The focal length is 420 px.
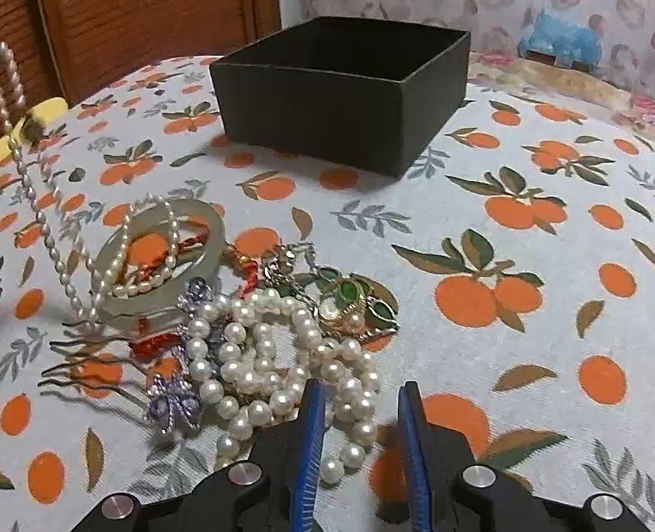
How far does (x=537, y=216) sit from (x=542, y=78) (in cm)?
118.0

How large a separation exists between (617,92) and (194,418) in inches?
56.20

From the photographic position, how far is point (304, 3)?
2.033 m

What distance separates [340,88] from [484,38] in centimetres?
200.5

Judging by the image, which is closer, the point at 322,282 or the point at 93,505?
the point at 93,505

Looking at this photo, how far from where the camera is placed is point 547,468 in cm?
10.9

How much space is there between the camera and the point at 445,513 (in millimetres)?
67

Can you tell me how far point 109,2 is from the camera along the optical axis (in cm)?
76.4

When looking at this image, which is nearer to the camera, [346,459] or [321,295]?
[346,459]

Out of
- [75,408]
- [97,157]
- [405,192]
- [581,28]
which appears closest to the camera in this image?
[75,408]

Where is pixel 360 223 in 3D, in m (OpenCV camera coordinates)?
(0.016, -0.020, 0.198)

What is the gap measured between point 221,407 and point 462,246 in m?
0.123

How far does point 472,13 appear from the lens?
66.46 inches

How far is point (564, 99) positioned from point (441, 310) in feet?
3.794

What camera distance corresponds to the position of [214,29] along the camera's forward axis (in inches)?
44.24

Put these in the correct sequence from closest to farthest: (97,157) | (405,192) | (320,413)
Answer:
1. (320,413)
2. (405,192)
3. (97,157)

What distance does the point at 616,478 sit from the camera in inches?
3.97

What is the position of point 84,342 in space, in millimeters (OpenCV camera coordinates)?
(-110, 32, 163)

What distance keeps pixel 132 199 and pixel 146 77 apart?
0.905ft

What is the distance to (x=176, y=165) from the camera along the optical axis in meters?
0.257

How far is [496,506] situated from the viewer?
0.063 m

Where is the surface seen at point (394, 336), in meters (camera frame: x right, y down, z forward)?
(0.025, 0.026, 0.153)

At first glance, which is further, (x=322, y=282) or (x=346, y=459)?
(x=322, y=282)
